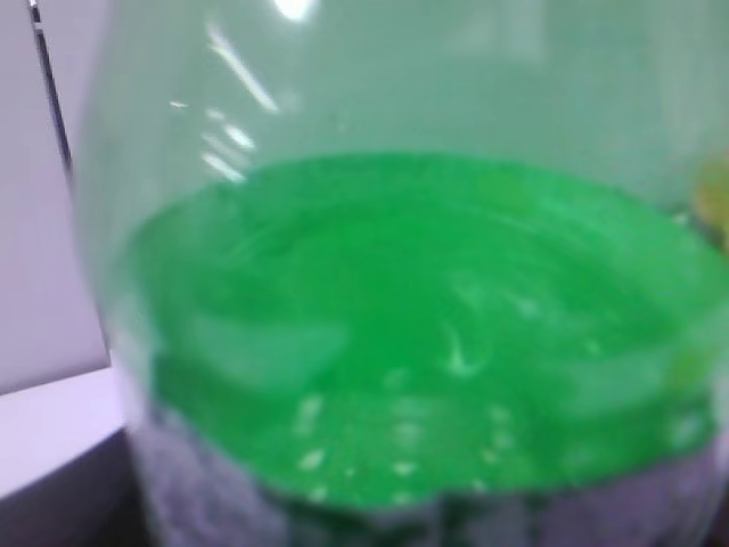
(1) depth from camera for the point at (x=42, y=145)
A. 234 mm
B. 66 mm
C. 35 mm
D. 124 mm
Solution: A.
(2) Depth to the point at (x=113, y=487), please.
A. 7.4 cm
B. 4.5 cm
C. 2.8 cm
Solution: A.
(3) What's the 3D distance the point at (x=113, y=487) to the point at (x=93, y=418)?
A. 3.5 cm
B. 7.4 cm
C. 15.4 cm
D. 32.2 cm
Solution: C.
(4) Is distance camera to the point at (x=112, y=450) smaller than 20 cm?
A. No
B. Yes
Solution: B.
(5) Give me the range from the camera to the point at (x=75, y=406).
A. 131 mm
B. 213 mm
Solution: B.
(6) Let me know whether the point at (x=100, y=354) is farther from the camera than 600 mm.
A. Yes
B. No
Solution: B.
